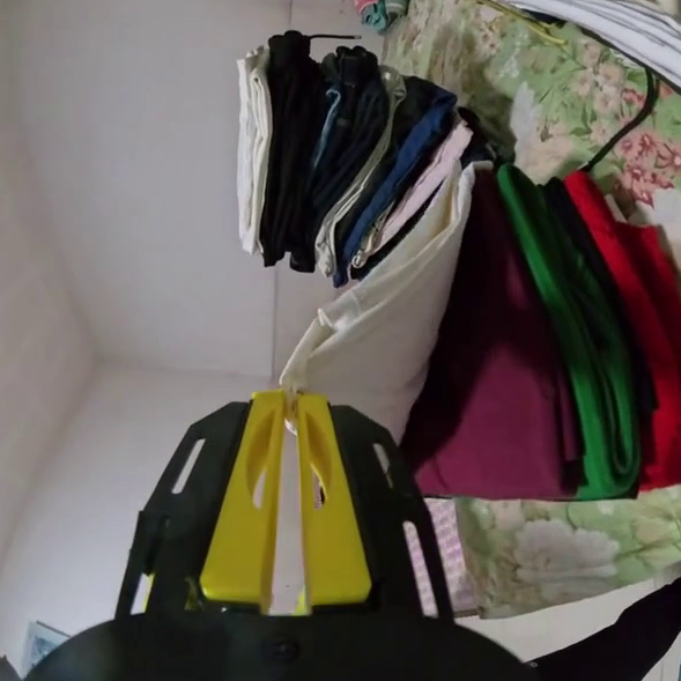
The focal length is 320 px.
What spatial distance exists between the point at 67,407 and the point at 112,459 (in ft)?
2.34

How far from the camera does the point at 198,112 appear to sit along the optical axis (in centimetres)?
127.3

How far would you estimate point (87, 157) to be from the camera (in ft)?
4.37

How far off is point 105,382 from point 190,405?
880 mm

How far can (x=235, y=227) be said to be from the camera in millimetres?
1714

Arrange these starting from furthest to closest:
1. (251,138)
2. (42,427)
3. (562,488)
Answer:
(42,427)
(251,138)
(562,488)

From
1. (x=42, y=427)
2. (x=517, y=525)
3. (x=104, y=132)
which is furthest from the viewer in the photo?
(x=42, y=427)

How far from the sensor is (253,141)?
1.391 ft

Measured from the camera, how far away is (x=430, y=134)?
374 millimetres

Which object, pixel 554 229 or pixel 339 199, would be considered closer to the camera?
pixel 554 229

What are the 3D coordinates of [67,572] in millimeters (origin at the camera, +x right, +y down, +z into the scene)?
(-1766, 1471, 1270)

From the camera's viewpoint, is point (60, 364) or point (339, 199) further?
point (60, 364)

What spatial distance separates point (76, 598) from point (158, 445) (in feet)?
4.16

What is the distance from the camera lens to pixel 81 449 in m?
1.91

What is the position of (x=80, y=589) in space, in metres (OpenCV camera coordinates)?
(-1.635, 1.540, 1.229)

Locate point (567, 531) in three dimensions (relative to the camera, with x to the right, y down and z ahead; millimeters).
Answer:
(230, 171, 242)

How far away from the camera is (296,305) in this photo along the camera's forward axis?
2122 mm

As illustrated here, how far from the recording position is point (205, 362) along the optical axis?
2.53 m

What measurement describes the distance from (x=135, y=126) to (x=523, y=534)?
2.04 m

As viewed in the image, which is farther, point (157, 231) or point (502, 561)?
point (157, 231)

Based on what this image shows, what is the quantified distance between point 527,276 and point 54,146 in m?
2.27

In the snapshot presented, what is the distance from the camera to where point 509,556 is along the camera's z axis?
30.6 centimetres

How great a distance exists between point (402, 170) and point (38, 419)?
110.58 inches
